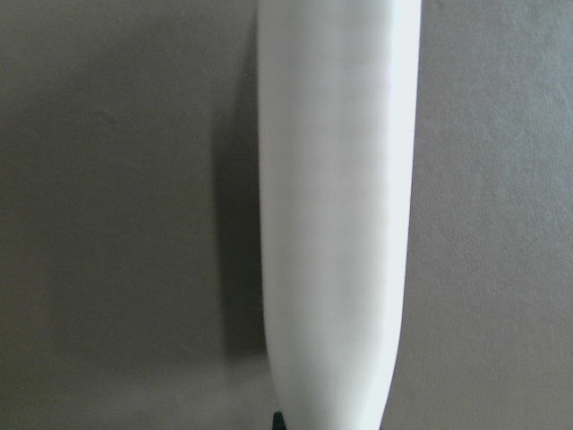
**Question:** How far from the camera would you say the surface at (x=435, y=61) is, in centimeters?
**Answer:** around 16.6 cm

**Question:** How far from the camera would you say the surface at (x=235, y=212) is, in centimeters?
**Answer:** around 16.8 cm

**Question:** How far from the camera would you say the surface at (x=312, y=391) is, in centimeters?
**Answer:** around 11.1 cm

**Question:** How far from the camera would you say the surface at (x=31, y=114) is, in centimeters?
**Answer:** around 16.2 cm

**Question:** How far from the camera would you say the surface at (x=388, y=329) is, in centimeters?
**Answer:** around 11.7 cm

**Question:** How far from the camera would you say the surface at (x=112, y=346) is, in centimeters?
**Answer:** around 16.9 cm

